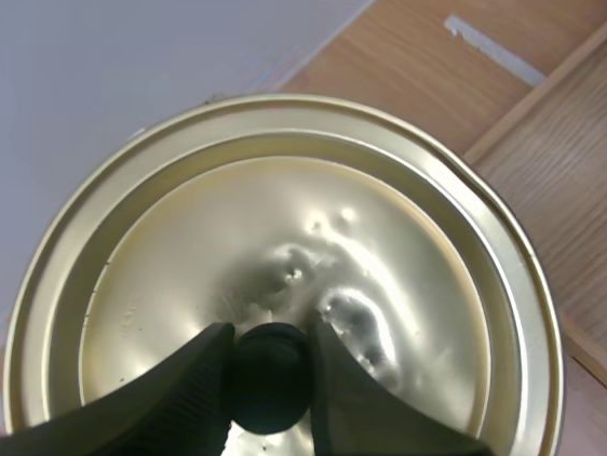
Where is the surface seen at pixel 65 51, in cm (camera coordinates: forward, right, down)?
(27.6, -15.4, -11.4)

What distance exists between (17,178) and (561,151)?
0.352m

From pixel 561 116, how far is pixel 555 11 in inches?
3.65

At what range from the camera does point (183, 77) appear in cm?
29.1

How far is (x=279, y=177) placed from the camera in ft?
0.485

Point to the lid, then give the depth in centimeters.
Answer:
(287,226), 14.7 centimeters

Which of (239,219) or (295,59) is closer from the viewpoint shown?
(239,219)

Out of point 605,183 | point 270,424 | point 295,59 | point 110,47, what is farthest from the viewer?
point 295,59

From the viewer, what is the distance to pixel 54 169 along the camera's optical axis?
0.929 ft

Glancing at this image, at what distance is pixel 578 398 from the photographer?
0.776ft

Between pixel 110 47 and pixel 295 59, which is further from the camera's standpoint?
pixel 295 59

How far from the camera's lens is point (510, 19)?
31.1 cm

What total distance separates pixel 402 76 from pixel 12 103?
26.7 cm

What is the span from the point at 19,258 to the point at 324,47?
27.1cm

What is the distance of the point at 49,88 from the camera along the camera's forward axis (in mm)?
278

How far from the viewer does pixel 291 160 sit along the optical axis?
0.148 meters

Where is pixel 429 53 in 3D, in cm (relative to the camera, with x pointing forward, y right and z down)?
(31.8, 9.6, -13.3)

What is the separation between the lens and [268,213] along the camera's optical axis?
0.148 m
